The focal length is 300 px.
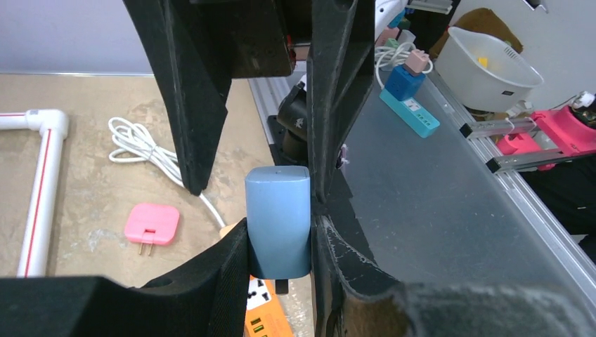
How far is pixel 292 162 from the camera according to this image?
554mm

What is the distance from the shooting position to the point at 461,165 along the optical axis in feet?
2.315

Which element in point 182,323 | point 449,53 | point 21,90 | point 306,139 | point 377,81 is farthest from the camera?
point 449,53

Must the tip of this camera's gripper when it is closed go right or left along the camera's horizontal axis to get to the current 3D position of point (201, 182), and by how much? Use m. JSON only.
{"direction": "left", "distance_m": 0.039}

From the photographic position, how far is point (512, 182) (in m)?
0.718

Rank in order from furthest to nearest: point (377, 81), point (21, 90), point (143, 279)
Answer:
point (377, 81)
point (21, 90)
point (143, 279)

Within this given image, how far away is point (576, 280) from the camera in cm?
59.0

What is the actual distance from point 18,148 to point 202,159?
49.6 centimetres

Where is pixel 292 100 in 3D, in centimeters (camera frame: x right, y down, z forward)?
(-1.6, -10.9, 46.5)

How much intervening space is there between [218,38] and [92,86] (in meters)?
0.548

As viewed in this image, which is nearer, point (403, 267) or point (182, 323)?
point (182, 323)

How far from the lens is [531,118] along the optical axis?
2.858 ft

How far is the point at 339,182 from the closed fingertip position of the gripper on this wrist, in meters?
0.431

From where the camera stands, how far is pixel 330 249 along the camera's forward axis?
0.102 metres

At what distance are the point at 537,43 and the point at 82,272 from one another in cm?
271.5

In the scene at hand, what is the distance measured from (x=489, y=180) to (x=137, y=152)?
2.416 ft

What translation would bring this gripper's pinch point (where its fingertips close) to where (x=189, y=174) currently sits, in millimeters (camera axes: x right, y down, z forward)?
(-42, -23, -15)

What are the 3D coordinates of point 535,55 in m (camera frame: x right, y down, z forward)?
(1.607, -0.802, 2.063)

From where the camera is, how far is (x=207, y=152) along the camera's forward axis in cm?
14.6

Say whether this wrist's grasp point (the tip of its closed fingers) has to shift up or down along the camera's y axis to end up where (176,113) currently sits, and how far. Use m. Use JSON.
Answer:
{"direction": "up", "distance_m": 0.049}

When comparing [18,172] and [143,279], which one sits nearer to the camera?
[143,279]

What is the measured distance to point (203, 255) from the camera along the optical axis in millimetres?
97

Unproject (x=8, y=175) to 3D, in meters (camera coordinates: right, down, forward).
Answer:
(-0.420, 0.006, 0.427)

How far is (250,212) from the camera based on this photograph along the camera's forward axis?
0.394ft

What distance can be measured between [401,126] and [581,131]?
50.0 cm

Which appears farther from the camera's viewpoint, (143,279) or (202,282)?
(143,279)

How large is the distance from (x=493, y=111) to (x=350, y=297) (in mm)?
1281
